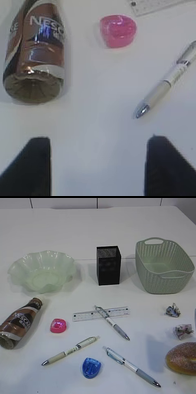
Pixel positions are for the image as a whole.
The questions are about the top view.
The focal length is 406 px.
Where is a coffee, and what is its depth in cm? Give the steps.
Location: (36, 40)
Edges: (9, 39), (64, 39)
Span in pixels = 64 - 9 = 55 px
Real span ≈ 5.4 cm
Distance = focal length · real span / span in pixels = 406 · 5.4 / 55 = 39.9 cm
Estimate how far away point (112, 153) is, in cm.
39.3
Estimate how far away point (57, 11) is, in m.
0.43
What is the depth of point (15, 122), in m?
0.40
